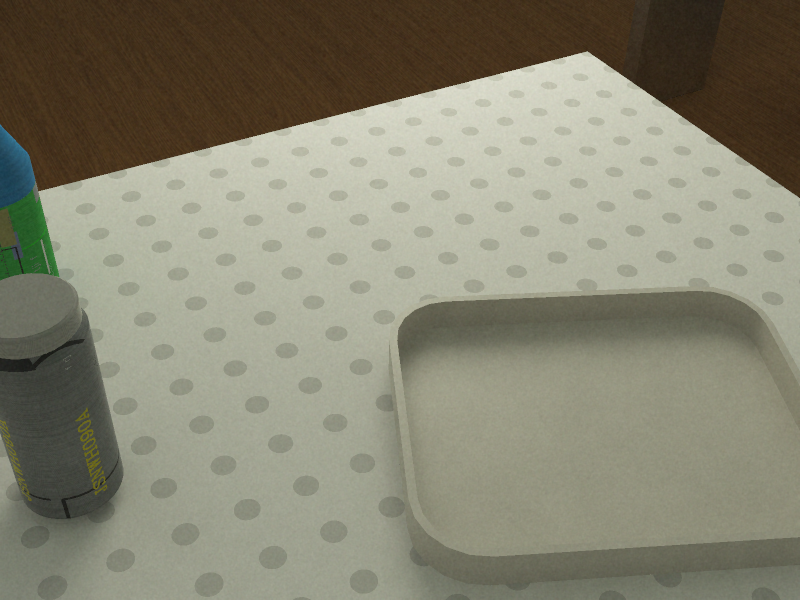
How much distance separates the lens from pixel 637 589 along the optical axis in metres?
0.596

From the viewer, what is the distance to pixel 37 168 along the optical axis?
2.075m

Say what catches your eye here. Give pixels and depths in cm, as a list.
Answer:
- jar [54,400]: 55.7 cm

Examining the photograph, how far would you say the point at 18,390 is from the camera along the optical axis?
547 millimetres

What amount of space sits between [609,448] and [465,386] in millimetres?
107

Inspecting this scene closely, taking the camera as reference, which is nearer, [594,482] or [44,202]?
[594,482]

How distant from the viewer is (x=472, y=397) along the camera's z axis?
707 mm

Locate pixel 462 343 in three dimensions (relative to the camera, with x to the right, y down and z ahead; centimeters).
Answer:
(4.6, 3.2, 74.8)

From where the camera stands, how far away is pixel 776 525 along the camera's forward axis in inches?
24.77

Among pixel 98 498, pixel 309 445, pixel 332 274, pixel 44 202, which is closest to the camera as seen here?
pixel 98 498

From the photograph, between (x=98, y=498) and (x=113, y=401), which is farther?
(x=113, y=401)

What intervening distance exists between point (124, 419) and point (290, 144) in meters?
0.359

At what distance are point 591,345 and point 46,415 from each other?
1.261ft

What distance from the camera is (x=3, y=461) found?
0.659 metres

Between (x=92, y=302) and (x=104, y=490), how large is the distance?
0.202m

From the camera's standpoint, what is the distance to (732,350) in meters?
0.749

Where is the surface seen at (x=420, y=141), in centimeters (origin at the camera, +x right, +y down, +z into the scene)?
(1.9, -14.9, 96.5)

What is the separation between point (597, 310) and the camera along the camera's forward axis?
76.5cm
